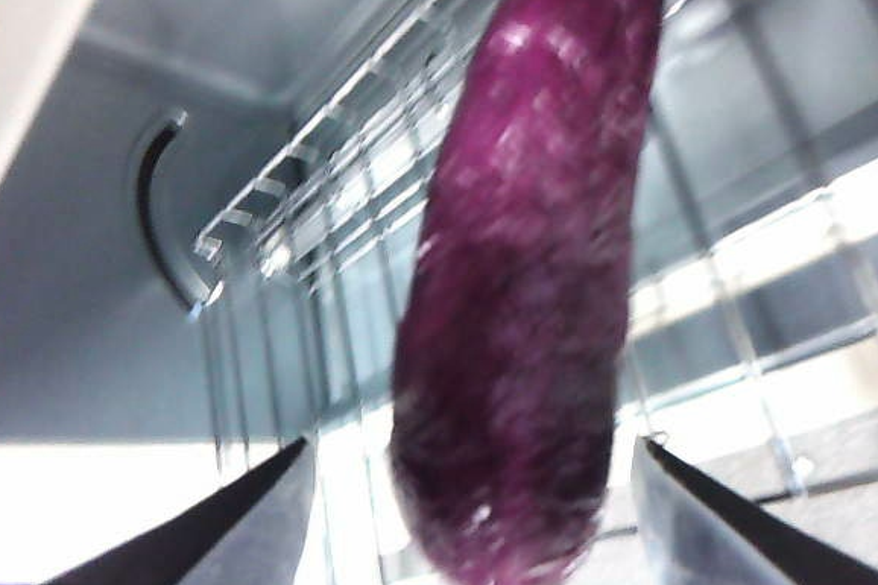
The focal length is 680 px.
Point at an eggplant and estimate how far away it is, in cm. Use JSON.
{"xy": [535, 286], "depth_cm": 11.1}
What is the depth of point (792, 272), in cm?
19.5
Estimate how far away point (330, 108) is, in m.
0.282
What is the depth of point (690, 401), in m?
0.212
